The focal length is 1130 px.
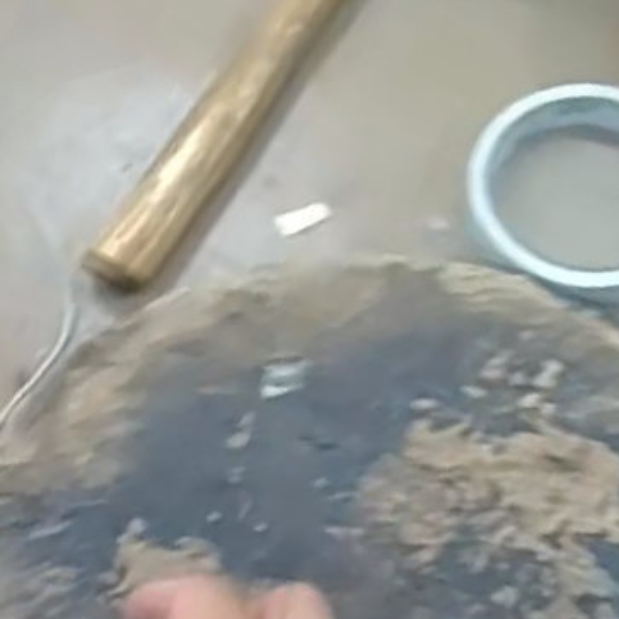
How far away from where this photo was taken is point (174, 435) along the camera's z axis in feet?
1.290

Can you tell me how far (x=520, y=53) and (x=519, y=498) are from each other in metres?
0.205

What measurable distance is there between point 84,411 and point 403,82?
193mm

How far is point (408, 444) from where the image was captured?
385 millimetres

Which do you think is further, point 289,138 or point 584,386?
point 289,138

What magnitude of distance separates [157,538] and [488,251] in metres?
0.159

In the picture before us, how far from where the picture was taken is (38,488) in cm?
38.8

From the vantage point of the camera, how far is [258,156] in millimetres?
466

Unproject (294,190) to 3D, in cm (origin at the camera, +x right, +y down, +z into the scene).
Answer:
(-0.6, -4.7, 45.9)

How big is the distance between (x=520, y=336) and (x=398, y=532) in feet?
0.278

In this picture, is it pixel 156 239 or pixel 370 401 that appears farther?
pixel 156 239

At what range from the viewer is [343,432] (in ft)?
1.273

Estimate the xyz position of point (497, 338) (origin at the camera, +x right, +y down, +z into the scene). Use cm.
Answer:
(6.7, 1.0, 40.0)

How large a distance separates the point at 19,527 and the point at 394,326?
147mm

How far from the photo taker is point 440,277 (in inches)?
16.24

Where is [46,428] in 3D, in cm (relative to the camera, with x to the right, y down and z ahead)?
(-9.1, 4.2, 39.7)

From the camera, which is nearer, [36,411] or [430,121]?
[36,411]

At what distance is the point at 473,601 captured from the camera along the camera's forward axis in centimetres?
35.8

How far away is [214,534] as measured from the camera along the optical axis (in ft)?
1.237

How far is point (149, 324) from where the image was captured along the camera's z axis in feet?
1.359

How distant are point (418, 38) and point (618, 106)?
0.095m
